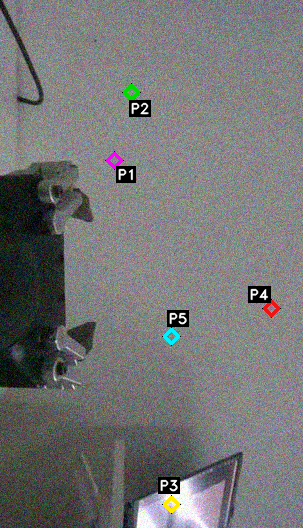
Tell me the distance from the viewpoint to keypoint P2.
48.9 centimeters
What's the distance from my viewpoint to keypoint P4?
56.5 centimeters
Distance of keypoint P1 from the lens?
50.1 centimeters
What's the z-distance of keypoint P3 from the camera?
47.8 centimeters
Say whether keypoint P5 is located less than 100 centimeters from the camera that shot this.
Yes
